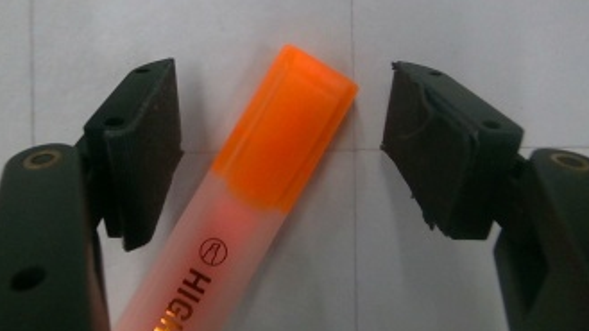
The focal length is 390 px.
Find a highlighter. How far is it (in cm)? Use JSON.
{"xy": [185, 299], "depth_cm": 10.0}
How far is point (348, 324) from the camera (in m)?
0.114
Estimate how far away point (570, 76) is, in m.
0.118
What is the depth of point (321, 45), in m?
0.112
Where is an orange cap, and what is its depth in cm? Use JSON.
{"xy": [269, 156], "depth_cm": 9.9}
